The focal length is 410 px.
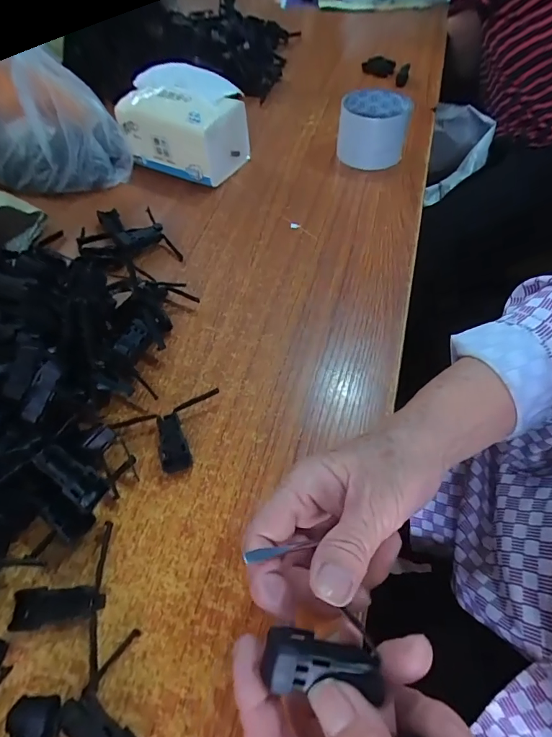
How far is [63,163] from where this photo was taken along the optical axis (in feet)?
1.54

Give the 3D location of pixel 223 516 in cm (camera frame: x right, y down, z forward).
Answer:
(-3.6, 10.0, 27.5)

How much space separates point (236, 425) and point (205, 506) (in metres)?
0.06

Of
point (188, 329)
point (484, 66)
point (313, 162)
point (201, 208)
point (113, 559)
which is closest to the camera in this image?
point (113, 559)

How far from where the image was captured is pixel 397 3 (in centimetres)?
88.8

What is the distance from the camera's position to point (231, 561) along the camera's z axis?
0.848 feet

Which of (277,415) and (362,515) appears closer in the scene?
(362,515)

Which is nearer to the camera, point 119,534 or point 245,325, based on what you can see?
point 119,534

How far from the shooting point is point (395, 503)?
0.19 meters

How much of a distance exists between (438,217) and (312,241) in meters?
0.33

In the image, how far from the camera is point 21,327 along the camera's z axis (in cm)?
28.8

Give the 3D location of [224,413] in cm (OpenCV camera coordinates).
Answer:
(-4.1, 3.5, 32.0)

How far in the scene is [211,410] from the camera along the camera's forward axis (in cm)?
32.2

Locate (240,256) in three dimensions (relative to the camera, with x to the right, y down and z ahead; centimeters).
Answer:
(-3.7, -11.7, 42.6)

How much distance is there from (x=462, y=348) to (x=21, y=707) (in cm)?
32.1

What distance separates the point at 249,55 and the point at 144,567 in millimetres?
746

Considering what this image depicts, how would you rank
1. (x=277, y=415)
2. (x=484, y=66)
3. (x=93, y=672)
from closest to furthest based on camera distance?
(x=93, y=672)
(x=277, y=415)
(x=484, y=66)

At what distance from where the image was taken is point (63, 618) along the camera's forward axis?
9.24 inches

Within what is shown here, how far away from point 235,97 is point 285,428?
406 millimetres

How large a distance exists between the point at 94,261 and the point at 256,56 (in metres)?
0.53

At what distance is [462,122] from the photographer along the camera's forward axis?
2.513ft

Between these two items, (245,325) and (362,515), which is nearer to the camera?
(362,515)

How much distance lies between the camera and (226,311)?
38.0 cm
